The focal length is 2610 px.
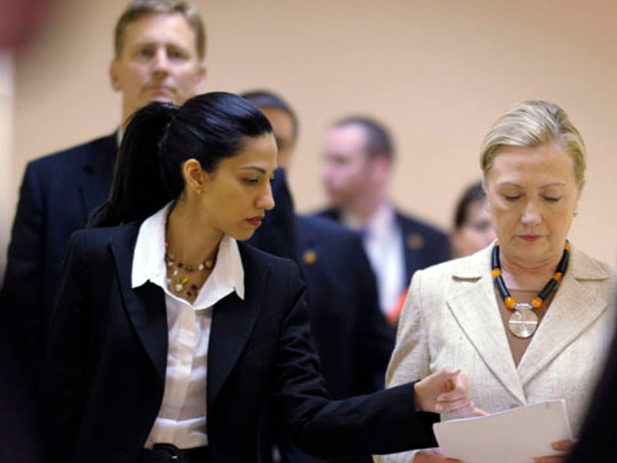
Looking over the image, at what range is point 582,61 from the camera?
58.7 ft

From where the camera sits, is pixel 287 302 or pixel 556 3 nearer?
pixel 287 302

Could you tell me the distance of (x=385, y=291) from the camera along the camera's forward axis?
51.4 ft

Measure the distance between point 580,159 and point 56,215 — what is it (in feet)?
6.76

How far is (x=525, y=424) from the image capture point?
5.98 meters

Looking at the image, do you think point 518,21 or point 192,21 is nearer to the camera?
point 192,21

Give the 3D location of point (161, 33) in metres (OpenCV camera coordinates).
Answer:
(-0.51, -0.69, 9.12)

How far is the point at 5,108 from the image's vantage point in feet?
11.9

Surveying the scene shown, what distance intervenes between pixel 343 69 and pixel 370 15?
0.46 metres

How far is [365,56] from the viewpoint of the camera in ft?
63.8

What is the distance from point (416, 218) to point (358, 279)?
7079 millimetres

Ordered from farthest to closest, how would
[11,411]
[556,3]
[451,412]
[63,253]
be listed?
[556,3] → [63,253] → [451,412] → [11,411]

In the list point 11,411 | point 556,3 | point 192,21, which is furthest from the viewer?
point 556,3

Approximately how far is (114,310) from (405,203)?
1307 centimetres

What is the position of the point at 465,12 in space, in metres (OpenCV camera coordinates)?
(1.15, -1.60, 19.12)

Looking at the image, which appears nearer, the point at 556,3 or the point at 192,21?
the point at 192,21

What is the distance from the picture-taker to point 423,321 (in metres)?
6.85

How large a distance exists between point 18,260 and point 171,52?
143cm

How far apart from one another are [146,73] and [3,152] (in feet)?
15.6

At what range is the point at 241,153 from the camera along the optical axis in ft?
22.2

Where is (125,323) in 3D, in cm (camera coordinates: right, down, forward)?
(-45, 23, 649)

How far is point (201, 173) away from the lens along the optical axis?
6844mm

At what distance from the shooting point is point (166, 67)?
895 centimetres
